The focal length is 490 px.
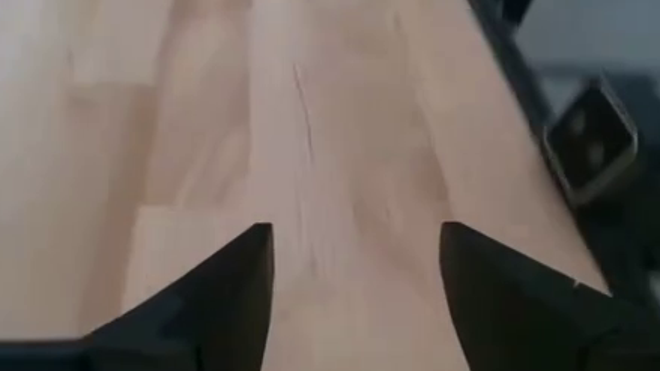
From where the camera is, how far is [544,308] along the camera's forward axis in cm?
6.8

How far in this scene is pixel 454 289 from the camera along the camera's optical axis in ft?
0.322

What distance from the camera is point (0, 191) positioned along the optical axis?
0.201 meters

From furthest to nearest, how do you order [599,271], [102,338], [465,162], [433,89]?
[433,89] > [465,162] > [599,271] > [102,338]

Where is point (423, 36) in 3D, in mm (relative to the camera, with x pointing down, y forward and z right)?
(-95, 307, 59)

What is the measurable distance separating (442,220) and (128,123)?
0.510 feet

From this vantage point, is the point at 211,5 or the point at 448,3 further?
the point at 448,3

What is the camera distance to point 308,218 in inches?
8.35

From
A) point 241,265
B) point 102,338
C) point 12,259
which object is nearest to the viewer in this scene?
point 102,338

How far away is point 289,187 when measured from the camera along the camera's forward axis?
0.221 m

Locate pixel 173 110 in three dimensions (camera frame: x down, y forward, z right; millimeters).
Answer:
(-38, 241, -79)

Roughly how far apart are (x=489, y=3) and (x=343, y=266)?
242 millimetres

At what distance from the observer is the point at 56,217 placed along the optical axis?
0.197 meters

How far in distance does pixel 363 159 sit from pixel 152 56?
13.2cm

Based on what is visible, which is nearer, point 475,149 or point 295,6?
point 475,149

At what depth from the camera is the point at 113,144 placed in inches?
8.78

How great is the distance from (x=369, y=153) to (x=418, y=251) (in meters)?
0.056

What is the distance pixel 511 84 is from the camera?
0.941 ft

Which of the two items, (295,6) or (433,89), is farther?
(295,6)

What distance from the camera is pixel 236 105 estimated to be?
0.249 meters

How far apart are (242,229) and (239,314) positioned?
129 millimetres

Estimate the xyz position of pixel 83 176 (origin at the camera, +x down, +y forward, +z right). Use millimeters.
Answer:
(-4, 210, -109)

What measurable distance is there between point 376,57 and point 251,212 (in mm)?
132
